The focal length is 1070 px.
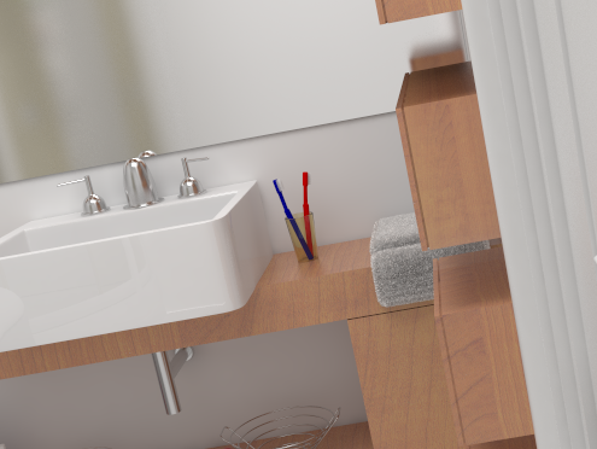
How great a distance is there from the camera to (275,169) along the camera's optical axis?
2.99 m

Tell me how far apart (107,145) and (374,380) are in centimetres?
99

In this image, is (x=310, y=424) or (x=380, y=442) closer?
(x=380, y=442)

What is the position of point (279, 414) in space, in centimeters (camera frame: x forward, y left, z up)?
(314, 6, -56)

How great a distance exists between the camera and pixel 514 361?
1821 mm

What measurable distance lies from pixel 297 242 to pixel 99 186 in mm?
608

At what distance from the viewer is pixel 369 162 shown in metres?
2.96

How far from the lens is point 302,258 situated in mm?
2853

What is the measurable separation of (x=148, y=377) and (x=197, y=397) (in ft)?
0.50

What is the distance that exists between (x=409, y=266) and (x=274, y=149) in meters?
0.59

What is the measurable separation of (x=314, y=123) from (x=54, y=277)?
82 centimetres

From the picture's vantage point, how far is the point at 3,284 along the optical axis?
2564 millimetres

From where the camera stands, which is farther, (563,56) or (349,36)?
(349,36)

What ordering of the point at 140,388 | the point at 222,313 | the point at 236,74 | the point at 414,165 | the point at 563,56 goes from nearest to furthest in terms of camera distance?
the point at 563,56
the point at 414,165
the point at 222,313
the point at 236,74
the point at 140,388

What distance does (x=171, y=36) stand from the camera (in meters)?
2.94

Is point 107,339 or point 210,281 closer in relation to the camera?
point 210,281

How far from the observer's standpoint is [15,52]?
300 centimetres

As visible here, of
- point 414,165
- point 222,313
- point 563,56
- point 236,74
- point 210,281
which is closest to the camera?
point 563,56

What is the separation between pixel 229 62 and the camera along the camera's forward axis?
2.94 m

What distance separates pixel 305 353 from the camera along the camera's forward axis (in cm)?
309

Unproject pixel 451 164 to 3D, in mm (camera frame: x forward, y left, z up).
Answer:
(1764, -254, 99)

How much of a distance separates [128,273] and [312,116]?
2.37 feet

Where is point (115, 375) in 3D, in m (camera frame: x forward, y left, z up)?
(3.17, 0.53, -0.44)
